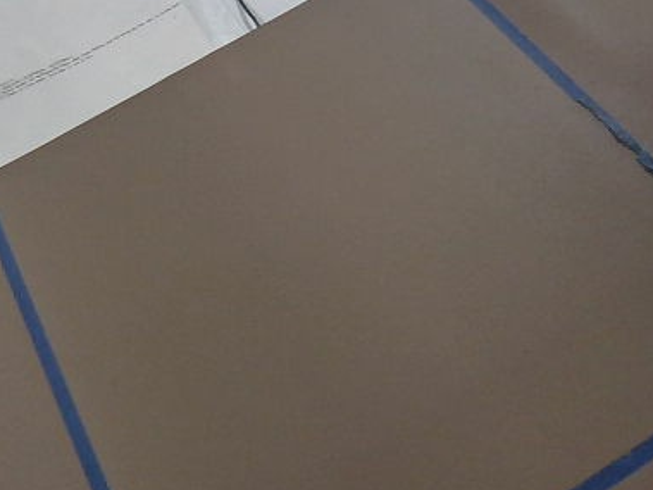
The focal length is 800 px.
Query: Between point column 0, row 11 and point column 231, row 304, which is further from where the shot was taken? Use a full sentence.
Result: From the camera's viewpoint, the farther of point column 231, row 304 and point column 0, row 11 is point column 0, row 11.
Query: How far into the scene is point column 374, row 147, counting from the camera? Roughly is fine. Use a full sentence.
Result: From the viewpoint of this photo, point column 374, row 147 is 571 mm away.
Query: Point column 231, row 304 is how far from point column 538, row 302? Roughly is fine. Use a full sentence.
Result: Point column 231, row 304 lies at a distance from point column 538, row 302 of about 192 mm.
